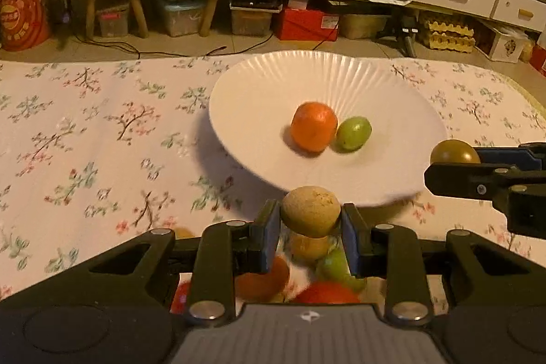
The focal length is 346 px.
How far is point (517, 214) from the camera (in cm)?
11.2
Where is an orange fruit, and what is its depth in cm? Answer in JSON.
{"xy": [314, 126], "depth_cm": 28.0}
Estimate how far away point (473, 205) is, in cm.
28.1
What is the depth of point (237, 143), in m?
0.25
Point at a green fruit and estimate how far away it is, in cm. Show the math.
Position in the image: (353, 133)
Edges: (339, 148), (368, 119)
Apparent span = √((368 - 339)² + (148 - 119)²) = 41 px
Physical span ≈ 3.6 cm
Depth = focal length × physical span / apparent span = 346 × 3.6 / 41 = 30.4 cm
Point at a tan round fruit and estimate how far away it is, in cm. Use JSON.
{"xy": [311, 210], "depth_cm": 14.3}
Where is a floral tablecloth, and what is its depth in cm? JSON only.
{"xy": [66, 148], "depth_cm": 25.2}
